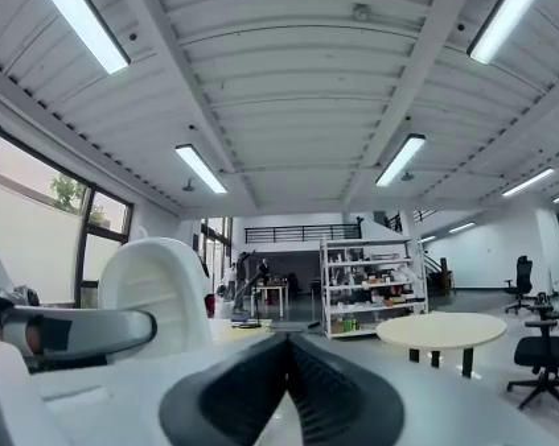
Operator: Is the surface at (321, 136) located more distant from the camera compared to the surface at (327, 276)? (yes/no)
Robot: no
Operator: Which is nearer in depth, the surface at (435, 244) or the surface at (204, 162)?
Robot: surface at (204, 162)
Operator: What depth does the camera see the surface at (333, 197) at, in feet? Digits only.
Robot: 13.8
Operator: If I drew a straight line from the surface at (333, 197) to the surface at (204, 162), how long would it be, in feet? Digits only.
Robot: 9.4
